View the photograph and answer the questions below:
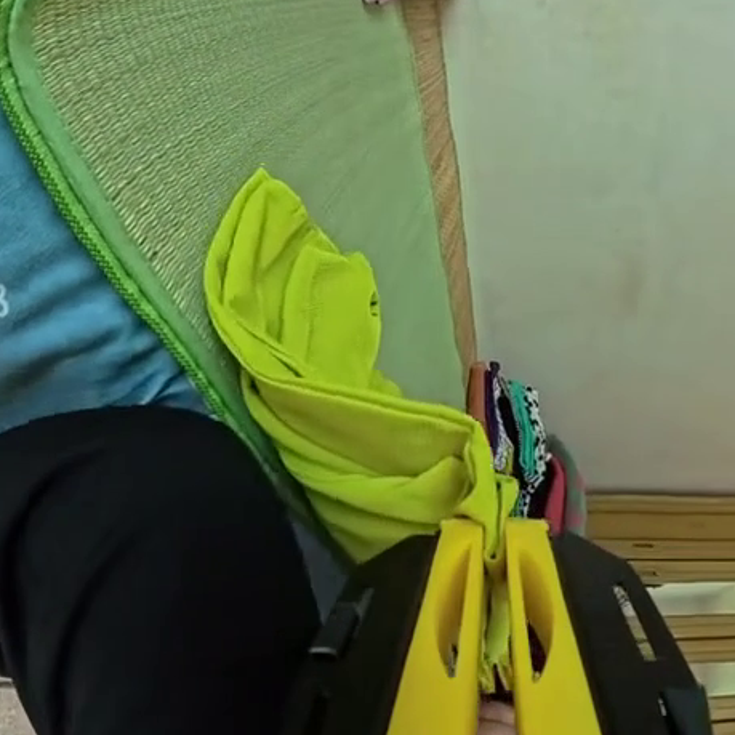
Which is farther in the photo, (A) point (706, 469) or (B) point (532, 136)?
(A) point (706, 469)

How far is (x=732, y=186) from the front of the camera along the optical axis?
1688 millimetres

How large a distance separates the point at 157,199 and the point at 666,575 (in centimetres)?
381.6

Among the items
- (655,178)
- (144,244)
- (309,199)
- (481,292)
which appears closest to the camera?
(144,244)

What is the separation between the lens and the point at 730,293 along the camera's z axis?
79.66 inches

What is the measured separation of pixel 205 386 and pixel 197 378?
0.041 ft

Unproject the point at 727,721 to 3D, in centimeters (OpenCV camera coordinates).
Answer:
(253.2, 236.9, 176.0)

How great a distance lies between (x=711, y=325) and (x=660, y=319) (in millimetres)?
325

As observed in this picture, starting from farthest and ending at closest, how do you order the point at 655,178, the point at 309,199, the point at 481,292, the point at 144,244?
the point at 481,292 → the point at 655,178 → the point at 309,199 → the point at 144,244

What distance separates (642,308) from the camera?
2.306m

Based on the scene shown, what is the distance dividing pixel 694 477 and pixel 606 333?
1804 mm

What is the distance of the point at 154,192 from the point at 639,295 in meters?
2.488

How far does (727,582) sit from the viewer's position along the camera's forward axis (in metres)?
2.499

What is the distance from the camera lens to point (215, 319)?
487 mm

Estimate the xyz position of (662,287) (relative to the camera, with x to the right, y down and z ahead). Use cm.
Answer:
(154.2, -55.4, 218.1)

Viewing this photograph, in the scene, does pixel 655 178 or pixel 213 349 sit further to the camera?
pixel 655 178

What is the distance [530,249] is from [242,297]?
211.6cm

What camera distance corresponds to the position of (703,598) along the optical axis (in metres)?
2.526

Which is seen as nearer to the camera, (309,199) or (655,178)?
(309,199)

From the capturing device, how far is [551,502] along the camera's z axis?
8.828 feet

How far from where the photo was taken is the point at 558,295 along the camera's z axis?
2.444 m

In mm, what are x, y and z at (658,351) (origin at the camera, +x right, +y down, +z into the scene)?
(1742, -213, 2443)

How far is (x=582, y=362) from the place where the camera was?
106.14 inches
